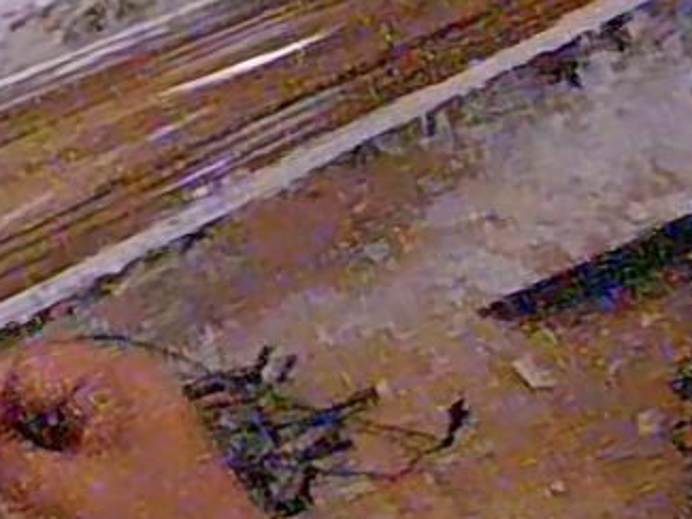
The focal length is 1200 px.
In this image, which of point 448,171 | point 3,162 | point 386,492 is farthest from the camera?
point 448,171

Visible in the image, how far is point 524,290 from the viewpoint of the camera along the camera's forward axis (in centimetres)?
59.5

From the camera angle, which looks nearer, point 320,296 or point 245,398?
point 245,398

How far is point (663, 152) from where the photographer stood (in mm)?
661

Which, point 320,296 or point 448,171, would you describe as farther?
point 448,171

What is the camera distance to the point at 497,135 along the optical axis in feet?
2.171

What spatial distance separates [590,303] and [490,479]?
117 millimetres

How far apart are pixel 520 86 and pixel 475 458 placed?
0.801 ft

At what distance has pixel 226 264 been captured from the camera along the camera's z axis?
1.934ft

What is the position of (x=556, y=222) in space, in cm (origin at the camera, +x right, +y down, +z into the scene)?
(11.2, -2.0, 63.1)

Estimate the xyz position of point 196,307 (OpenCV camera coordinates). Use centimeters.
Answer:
(-6.9, 2.2, 57.0)

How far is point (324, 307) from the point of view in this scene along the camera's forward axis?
0.580m

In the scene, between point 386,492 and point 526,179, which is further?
point 526,179

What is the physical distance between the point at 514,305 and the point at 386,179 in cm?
10.0

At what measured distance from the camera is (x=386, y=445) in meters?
0.523

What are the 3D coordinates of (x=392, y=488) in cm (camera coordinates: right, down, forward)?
(2.0, 9.5, 51.2)

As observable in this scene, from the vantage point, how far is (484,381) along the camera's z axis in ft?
1.812

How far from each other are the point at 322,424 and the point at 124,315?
10.3 centimetres

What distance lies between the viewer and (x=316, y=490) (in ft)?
1.646

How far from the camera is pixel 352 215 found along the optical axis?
2.030ft

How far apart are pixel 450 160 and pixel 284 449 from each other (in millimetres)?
210

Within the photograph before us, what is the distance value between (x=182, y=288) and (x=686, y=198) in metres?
0.265

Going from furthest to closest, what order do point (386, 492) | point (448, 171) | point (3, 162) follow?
1. point (448, 171)
2. point (3, 162)
3. point (386, 492)
